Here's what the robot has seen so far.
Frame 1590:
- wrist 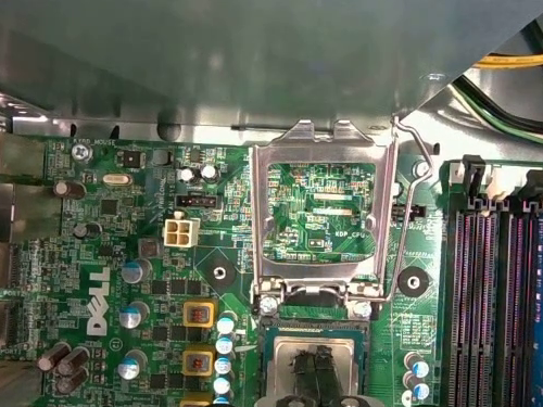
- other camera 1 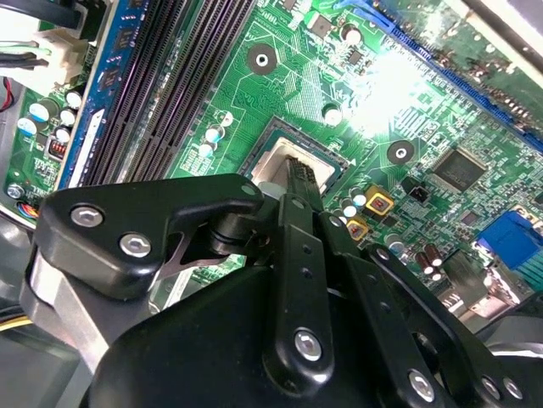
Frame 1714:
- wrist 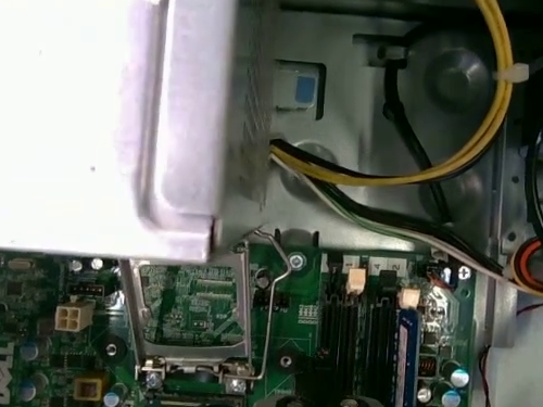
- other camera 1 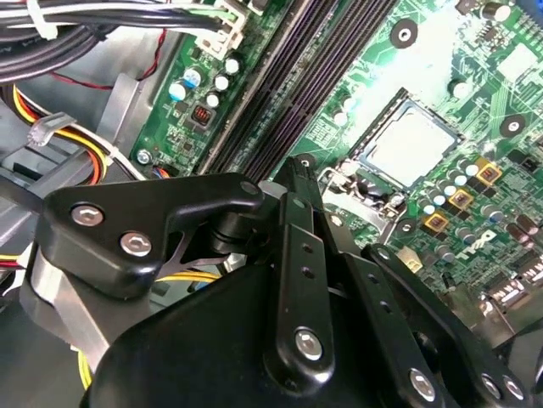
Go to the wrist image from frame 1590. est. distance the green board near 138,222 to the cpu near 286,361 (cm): 7.8
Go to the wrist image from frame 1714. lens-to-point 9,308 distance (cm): 18.9
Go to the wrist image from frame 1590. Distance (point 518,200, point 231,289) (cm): 11.2
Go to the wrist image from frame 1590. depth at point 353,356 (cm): 16.1
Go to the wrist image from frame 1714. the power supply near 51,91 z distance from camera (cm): 4.6
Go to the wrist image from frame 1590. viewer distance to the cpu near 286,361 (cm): 16.1
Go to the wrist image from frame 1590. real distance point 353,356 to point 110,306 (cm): 9.5
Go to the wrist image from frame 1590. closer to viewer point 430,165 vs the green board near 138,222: point 430,165
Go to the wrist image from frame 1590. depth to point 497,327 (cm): 16.3
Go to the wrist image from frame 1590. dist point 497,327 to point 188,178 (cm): 13.1
